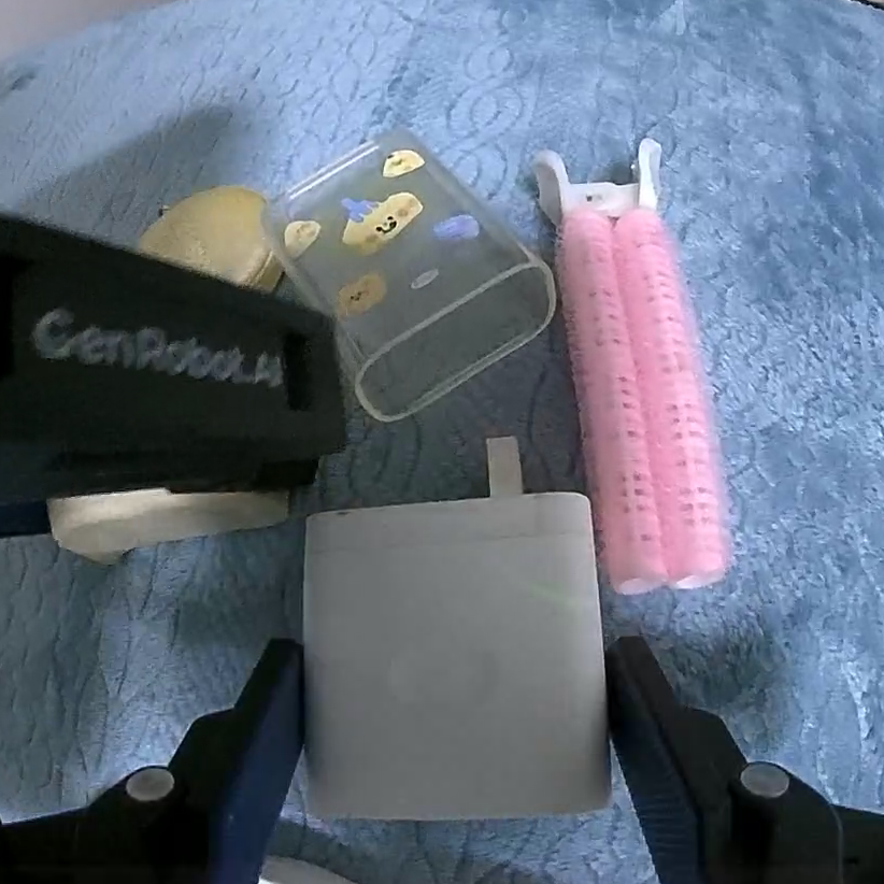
Tell me how wide the white charger near [452, 622] is. I need it in inches. Digits only. 2.0
Please report the distance between the lens and the pink roller clip near [650, 437]. I need it in inches. Digits only. 4.7
